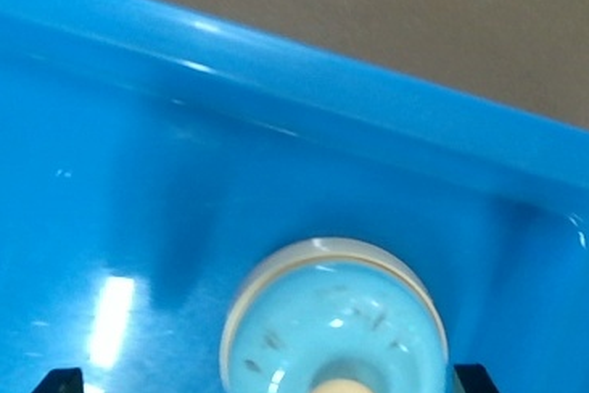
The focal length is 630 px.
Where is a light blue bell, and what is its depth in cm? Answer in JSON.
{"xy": [335, 382], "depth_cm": 14.6}
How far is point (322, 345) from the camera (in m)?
0.15
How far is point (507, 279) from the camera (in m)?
0.19
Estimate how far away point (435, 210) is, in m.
0.18
